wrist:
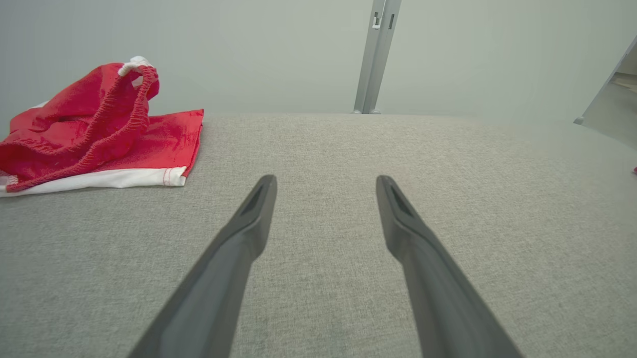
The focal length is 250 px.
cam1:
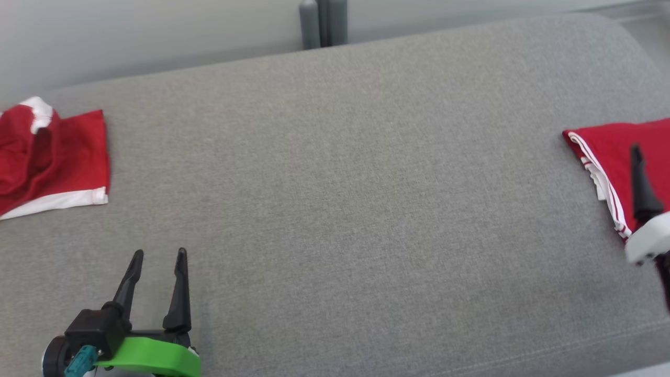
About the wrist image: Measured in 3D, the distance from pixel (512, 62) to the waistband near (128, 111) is 39.4 in.
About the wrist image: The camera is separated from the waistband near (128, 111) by 9.9 in.
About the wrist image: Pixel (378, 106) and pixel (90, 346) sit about 30.8 in from each other.
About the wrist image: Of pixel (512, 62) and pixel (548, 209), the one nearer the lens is pixel (548, 209).
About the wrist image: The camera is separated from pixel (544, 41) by 28.7 in.
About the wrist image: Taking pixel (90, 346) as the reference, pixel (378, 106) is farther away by 24.9 in.
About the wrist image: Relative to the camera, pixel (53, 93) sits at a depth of 21.9 in.
